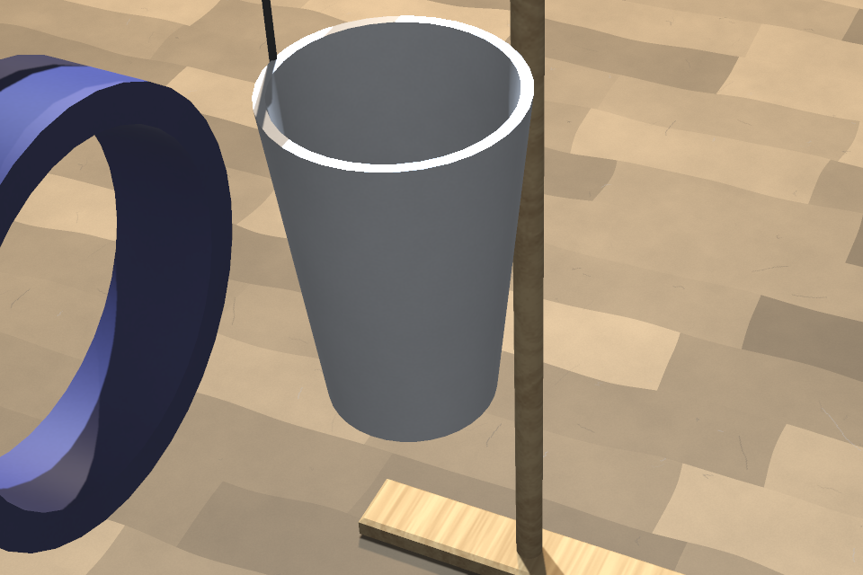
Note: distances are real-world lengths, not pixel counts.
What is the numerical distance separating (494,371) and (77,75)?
0.17 meters

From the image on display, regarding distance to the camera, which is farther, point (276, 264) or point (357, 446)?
point (276, 264)

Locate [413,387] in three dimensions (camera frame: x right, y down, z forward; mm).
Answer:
(-5, 25, 407)

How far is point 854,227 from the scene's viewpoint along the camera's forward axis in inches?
36.08

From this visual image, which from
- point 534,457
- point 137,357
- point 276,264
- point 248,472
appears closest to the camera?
point 137,357

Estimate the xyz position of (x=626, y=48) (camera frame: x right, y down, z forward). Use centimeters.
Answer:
(13.0, -16.0, 107.1)

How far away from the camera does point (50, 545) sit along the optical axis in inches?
12.17

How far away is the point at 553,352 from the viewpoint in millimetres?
847

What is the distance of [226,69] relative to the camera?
107.2 cm

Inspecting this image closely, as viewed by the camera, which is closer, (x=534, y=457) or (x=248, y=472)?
(x=534, y=457)

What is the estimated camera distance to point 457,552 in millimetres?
732

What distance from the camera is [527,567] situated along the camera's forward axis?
0.72 meters

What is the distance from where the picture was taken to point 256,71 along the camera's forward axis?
106.9 centimetres

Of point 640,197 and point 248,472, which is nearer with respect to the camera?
point 248,472

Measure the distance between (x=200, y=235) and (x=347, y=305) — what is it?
0.06 meters

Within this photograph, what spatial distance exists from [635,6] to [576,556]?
1.653 feet

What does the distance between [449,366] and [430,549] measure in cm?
34.8

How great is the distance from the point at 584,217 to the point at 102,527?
33.6 cm

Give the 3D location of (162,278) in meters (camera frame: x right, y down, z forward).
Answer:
(-0.057, -0.002, 0.343)

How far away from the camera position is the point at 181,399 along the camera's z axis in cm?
34.1

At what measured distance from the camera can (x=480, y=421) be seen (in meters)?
0.81

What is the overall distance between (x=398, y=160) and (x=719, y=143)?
1.944 ft

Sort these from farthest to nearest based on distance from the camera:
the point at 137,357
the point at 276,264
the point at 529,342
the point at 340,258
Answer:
the point at 276,264 → the point at 529,342 → the point at 340,258 → the point at 137,357
